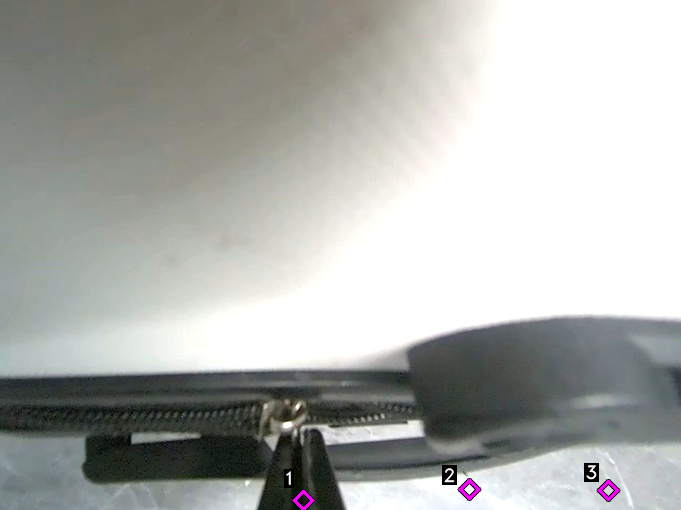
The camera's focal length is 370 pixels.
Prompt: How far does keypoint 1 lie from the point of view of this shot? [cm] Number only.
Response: 7.2

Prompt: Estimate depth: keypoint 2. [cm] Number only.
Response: 21.2

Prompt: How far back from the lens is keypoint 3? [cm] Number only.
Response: 23.7

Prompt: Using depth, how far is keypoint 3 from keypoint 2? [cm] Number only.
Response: 9.4

